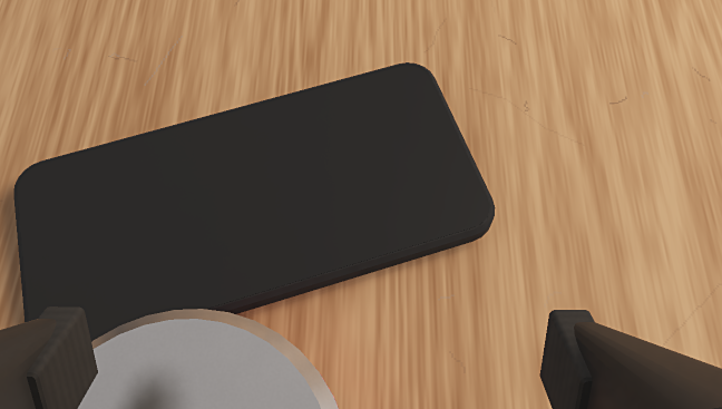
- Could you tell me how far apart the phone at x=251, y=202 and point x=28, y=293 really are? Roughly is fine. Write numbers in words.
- Seven centimetres.
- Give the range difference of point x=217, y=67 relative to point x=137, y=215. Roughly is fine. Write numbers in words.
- Four centimetres.
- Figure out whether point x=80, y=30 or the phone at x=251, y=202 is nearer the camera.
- The phone at x=251, y=202.
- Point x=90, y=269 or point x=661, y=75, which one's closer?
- Point x=90, y=269.
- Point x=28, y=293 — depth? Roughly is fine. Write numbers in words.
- Twenty centimetres.
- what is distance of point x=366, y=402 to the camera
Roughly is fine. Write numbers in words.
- Nineteen centimetres.
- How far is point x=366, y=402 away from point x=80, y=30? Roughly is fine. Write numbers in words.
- Nineteen centimetres.
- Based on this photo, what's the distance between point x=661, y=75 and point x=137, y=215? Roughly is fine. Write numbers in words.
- Nineteen centimetres.
